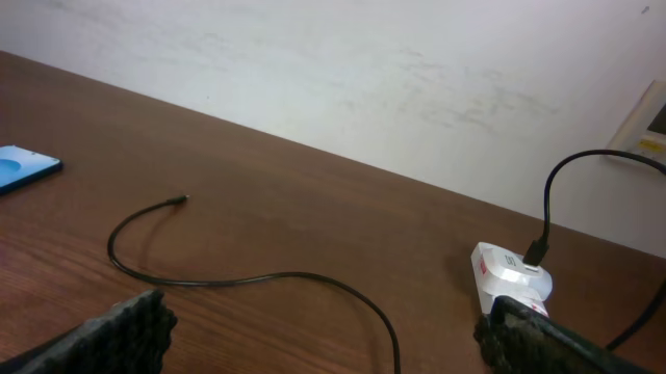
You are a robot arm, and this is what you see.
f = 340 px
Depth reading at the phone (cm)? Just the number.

37.7

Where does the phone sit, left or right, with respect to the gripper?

left

